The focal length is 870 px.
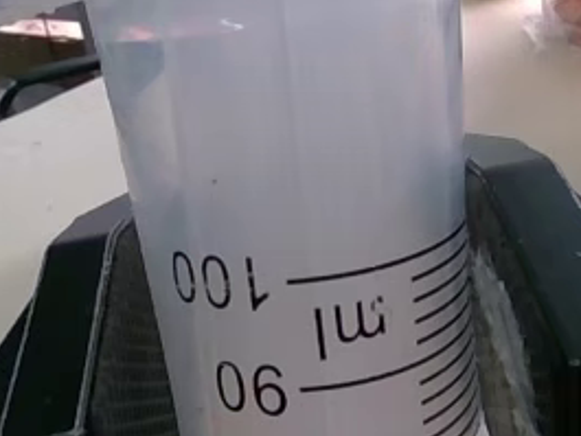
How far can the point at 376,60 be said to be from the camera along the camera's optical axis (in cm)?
7.2

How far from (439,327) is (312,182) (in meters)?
0.020

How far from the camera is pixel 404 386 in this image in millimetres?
81

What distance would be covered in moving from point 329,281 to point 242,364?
0.011 meters

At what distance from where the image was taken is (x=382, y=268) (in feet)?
0.252

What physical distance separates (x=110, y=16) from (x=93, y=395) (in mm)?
32

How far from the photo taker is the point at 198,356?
7.9cm

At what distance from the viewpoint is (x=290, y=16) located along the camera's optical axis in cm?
7.0

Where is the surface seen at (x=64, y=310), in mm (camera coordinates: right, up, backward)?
(-19, -8, -73)

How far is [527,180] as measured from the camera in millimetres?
81

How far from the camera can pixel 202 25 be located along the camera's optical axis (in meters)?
0.070

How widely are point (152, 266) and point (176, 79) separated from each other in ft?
0.060

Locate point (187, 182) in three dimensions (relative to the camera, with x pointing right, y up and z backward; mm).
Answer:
(-9, 3, -75)

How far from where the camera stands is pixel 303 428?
0.261 ft

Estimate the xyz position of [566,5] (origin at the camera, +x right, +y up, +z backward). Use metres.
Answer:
(0.156, 0.121, -0.496)

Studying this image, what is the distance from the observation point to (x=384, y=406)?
0.265 feet
